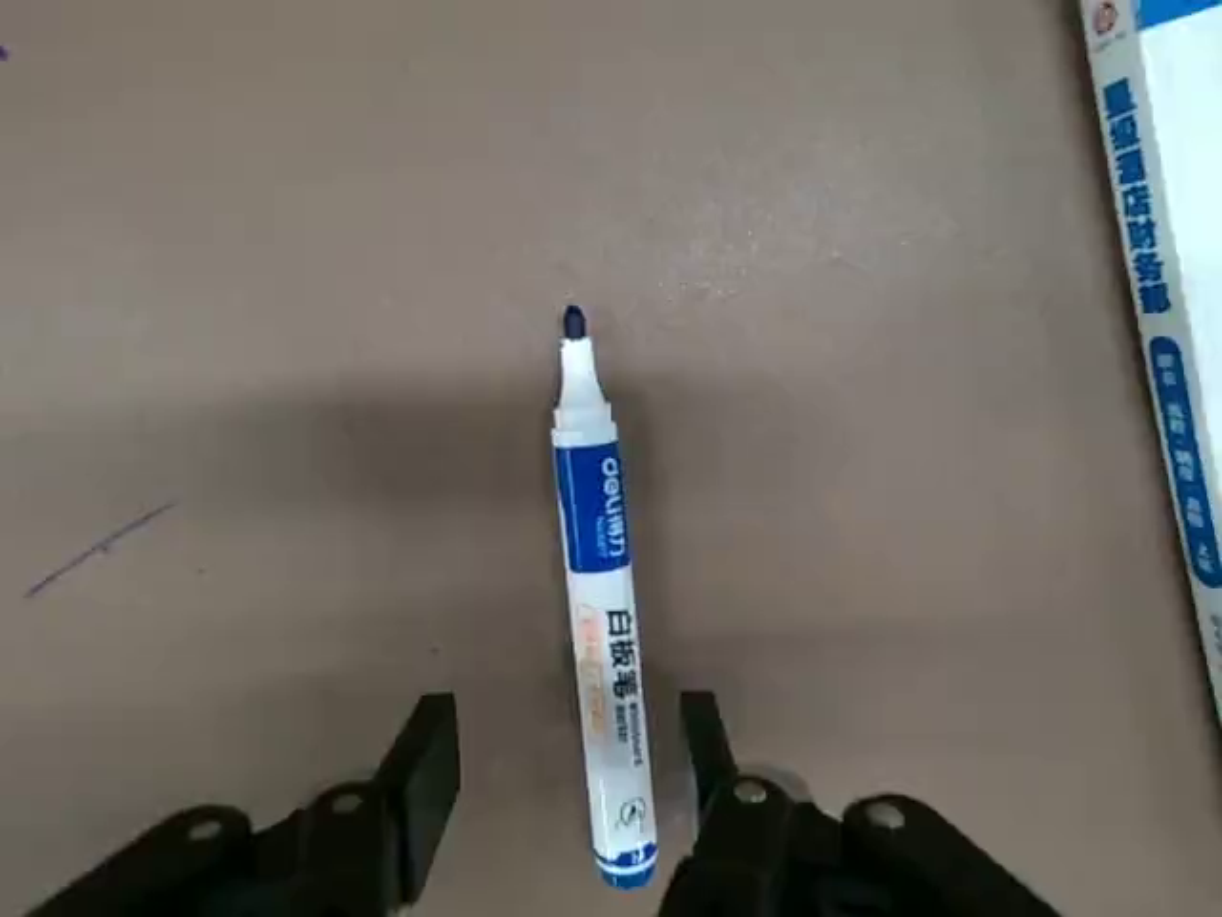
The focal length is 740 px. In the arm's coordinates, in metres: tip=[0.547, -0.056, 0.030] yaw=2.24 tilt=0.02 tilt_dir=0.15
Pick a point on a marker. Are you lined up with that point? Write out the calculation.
Marker: at (583, 434)
Where the gripper would land: (576, 692)
Offset right in the image ≈ 0.002 m
Offset up in the image ≈ 0.059 m
Image right, in the arm's axes = (cos(yaw), sin(yaw)) = (cos(2.24), sin(2.24)) = (-0.620, 0.784)
Image up, in the arm's axes = (-sin(yaw), cos(yaw)) = (-0.784, -0.620)
Move = offset right · image right + offset up · image up = 0.002 · (-0.620, 0.784) + 0.059 · (-0.784, -0.620) = (-0.047, -0.035) m
Goal = tip + move = (0.547, -0.056) + (-0.047, -0.035) = (0.500, -0.091) m
Length of the move = √((-0.047)² + (-0.035)²) = 0.059 m
Lined up (within 0.02 m)? 0.059 ≥ 0.02, so no
